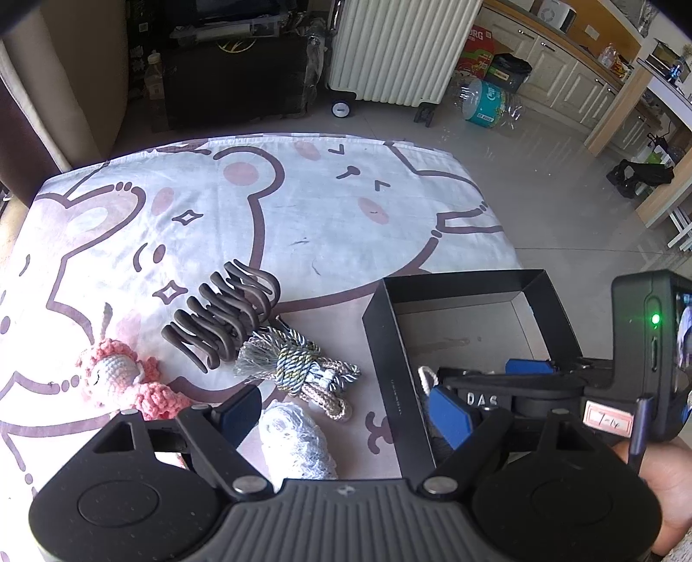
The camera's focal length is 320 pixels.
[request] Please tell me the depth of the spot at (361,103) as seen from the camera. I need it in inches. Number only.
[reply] 32.9
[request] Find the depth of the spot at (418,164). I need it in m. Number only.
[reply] 0.444
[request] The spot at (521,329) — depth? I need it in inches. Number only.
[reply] 13.4
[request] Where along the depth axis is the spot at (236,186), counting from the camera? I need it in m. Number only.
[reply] 0.360
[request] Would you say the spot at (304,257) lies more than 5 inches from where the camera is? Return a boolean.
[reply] true
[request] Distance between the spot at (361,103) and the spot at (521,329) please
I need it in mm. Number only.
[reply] 847
